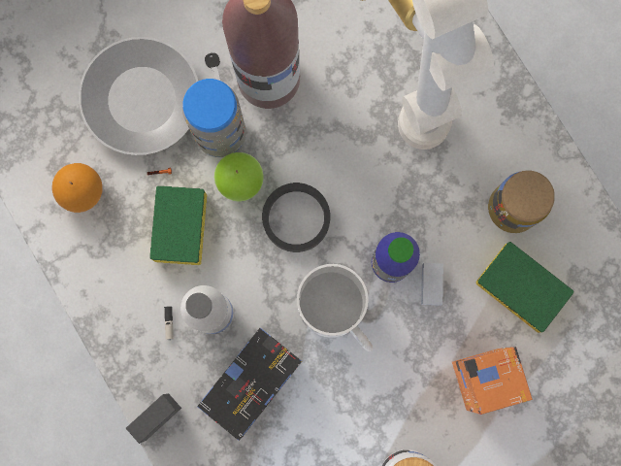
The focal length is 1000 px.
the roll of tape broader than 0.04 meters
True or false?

true

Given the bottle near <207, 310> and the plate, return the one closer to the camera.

the bottle

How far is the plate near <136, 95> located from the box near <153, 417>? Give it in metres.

0.44 meters

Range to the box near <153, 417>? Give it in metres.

1.28 meters

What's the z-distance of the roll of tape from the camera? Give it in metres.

1.35 meters

